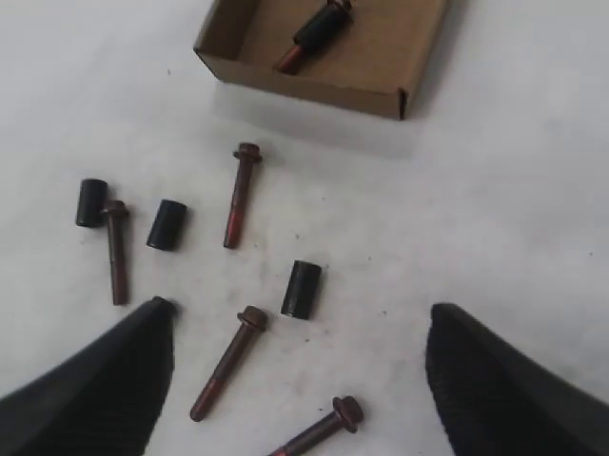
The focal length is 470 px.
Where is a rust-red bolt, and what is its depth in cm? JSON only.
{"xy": [248, 154], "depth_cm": 32.0}
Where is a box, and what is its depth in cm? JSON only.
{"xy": [368, 71], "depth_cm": 33.3}
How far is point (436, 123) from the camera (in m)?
0.311
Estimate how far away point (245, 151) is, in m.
0.320
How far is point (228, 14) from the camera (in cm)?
34.6
